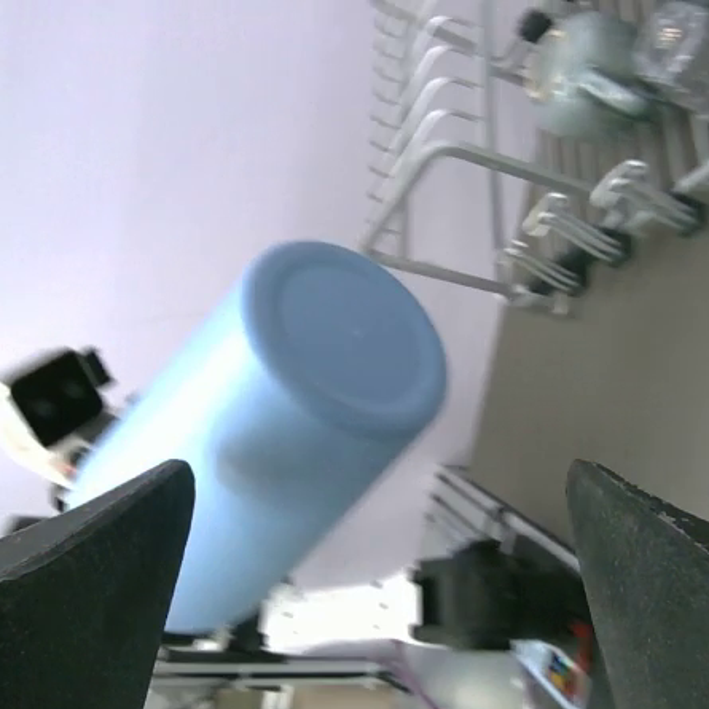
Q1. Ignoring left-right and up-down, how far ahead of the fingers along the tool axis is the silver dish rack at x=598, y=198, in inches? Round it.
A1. 12 in

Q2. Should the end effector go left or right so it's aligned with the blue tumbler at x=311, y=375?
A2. Left

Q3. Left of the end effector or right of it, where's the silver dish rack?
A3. Right

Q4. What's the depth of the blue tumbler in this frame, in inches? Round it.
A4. 6 in

